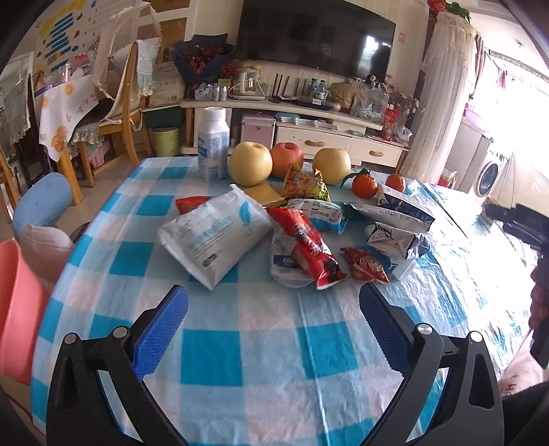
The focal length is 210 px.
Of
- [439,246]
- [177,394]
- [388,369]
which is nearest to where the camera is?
[177,394]

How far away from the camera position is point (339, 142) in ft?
4.592

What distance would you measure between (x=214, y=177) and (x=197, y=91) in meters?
1.048

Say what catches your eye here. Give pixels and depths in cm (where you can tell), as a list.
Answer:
- white bottle [213, 144]: 32.4 cm
- long red wrapper [306, 244]: 22.0 cm
- yellow snack bag [306, 182]: 35.1 cm
- pink bin [17, 308]
- small red wrapper [363, 263]: 23.1 cm
- blue-checked table [261, 357]: 16.4 cm

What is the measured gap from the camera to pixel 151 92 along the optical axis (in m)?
0.990

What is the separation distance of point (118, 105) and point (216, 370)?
134.7cm

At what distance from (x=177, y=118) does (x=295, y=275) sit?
142.5 cm

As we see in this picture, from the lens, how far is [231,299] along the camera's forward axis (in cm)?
20.6

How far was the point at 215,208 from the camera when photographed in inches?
10.14

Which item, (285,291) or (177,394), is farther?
(285,291)

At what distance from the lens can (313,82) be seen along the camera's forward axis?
4.276 feet

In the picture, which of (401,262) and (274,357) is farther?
(401,262)

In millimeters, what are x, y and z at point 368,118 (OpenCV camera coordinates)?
(697, -821, 1333)

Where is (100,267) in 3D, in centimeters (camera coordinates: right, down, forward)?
(-22.2, 5.1, 19.4)

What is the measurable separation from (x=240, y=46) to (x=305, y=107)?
2.185 feet

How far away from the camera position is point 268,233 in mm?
284

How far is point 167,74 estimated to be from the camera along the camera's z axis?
3.386ft

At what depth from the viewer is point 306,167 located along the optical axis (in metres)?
0.470
